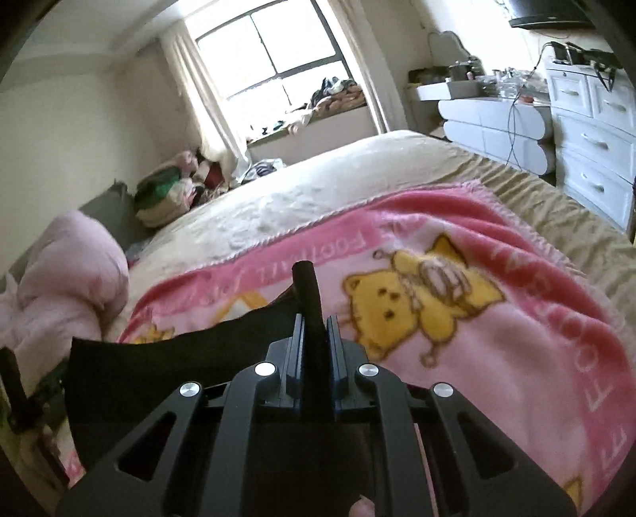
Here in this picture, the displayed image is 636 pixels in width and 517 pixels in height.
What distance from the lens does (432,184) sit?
1.751 feet

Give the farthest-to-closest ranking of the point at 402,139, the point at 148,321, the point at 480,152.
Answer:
the point at 480,152 → the point at 402,139 → the point at 148,321

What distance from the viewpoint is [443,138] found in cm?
177.0

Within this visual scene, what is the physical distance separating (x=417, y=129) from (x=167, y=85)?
290.2 centimetres

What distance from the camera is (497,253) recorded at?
0.259 meters

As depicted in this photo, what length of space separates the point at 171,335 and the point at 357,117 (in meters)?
2.549

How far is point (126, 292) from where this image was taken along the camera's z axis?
77.5 centimetres

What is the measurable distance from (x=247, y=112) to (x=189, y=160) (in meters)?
1.213

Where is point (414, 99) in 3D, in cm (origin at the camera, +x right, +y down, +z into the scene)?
(99.3, -164.1, 192.3)

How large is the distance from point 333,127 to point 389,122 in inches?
23.12

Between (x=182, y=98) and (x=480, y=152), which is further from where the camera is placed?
(x=182, y=98)

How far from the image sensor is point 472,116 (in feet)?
3.874

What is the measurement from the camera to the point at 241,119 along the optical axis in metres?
2.407

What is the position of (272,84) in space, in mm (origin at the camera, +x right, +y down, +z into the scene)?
(-540, -2203, 2421)

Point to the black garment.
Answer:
(158, 365)

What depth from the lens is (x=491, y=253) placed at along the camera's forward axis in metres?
0.268

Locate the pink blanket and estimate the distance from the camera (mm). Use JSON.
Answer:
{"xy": [496, 358], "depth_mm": 180}

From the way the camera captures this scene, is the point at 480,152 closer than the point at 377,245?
No

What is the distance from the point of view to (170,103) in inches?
78.48
